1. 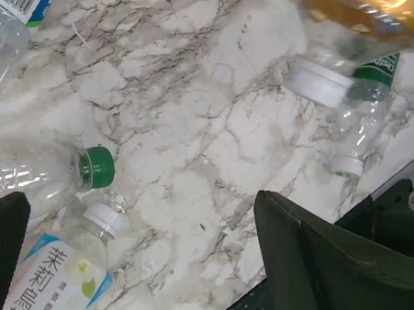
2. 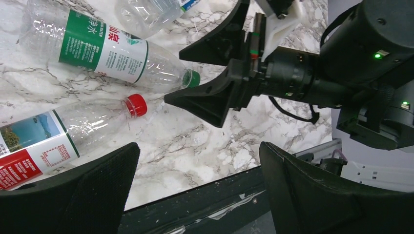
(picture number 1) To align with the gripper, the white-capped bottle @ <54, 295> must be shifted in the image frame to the right.
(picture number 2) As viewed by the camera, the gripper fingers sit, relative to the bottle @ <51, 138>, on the right.
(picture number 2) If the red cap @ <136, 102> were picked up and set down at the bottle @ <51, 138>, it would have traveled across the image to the left.
